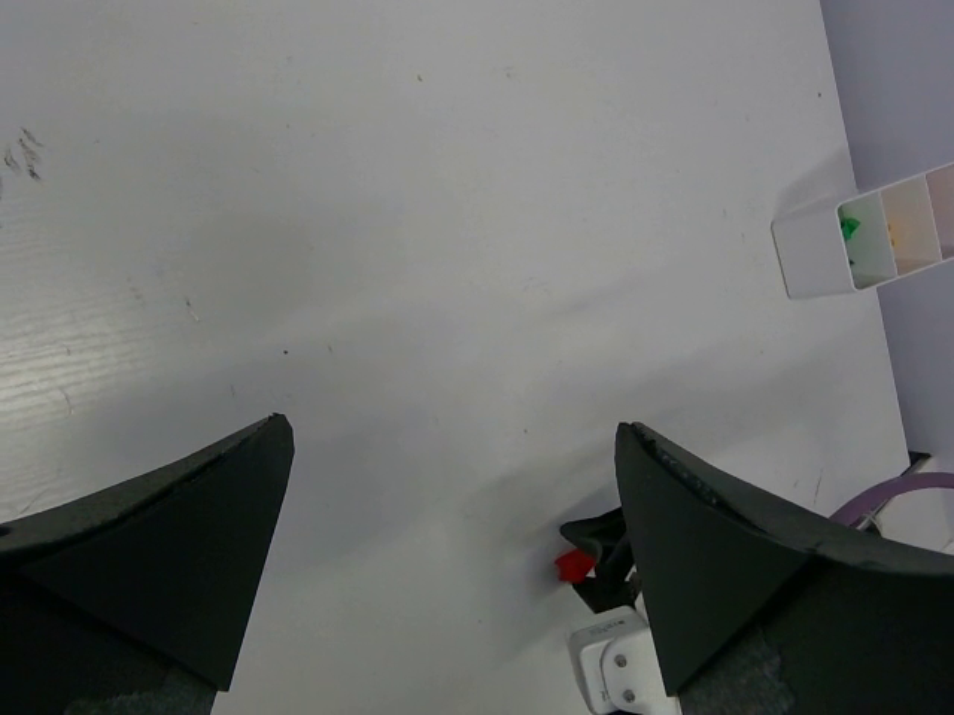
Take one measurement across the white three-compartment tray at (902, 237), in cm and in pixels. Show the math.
True span ≈ 9.4 cm
Edges: (860, 194), (885, 282)
Span in the image = sqrt((885 - 860)^2 + (282 - 194)^2) = 91 px
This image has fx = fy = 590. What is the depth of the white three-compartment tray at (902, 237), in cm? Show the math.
Depth = focal length * true span / span in the image = 590 * 9.4 / 91 = 60.9 cm
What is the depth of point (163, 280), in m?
0.323
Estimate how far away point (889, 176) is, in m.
0.742
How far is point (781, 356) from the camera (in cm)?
63.6
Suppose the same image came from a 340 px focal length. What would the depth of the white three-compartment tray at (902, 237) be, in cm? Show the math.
Depth = focal length * true span / span in the image = 340 * 9.4 / 91 = 35.1 cm
